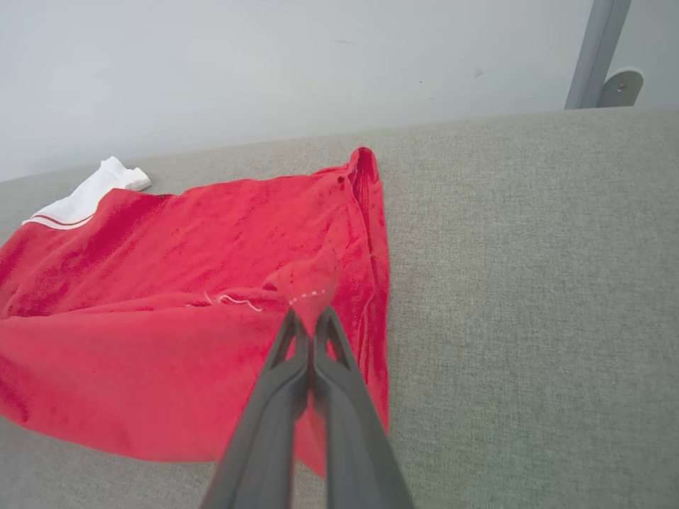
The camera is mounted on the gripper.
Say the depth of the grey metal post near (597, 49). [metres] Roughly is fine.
0.40 metres
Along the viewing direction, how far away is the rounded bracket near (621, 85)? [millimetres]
453 millimetres
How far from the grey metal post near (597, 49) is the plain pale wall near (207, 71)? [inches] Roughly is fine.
18 inches
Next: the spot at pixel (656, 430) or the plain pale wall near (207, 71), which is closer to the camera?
the spot at pixel (656, 430)
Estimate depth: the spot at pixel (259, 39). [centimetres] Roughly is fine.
43 centimetres
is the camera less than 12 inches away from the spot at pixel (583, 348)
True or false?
true
